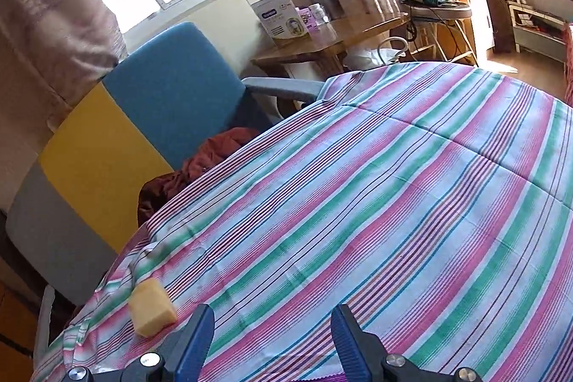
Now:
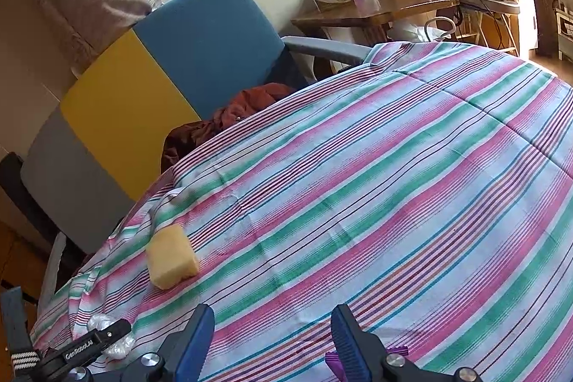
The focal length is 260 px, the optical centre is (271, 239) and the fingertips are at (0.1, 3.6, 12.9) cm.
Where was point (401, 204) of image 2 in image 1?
[349, 240]
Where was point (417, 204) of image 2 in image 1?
[364, 238]
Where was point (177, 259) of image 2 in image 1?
[157, 309]
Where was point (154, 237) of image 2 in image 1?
[135, 290]
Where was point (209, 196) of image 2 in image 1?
[181, 249]
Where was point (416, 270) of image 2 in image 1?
[365, 299]
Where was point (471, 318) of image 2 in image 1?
[422, 337]
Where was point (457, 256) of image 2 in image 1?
[404, 281]
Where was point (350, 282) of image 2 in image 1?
[306, 317]
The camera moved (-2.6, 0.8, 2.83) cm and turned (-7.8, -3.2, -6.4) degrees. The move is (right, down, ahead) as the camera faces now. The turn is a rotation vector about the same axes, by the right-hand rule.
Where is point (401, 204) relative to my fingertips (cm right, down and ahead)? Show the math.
In image 1: (349, 240)
Lens distortion: too large to triangulate
Depth by eye ≈ 21.4 cm
Right of the camera ≈ 11.8 cm
Down from the camera ≈ -3.2 cm
From the fingertips = (right, down, depth) - fingertips = (11.8, -3.2, 21.4) - (0.1, 3.6, 12.9) = (11.7, -6.8, 8.5) cm
Between the fingers? no
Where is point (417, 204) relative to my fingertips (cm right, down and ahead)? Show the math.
In image 1: (364, 238)
Lens distortion: too large to triangulate
Depth by eye ≈ 20.6 cm
Right of the camera ≈ 13.1 cm
Down from the camera ≈ -3.1 cm
From the fingertips = (right, down, depth) - fingertips = (13.1, -3.1, 20.6) - (0.1, 3.6, 12.9) = (13.0, -6.7, 7.7) cm
Between the fingers? no
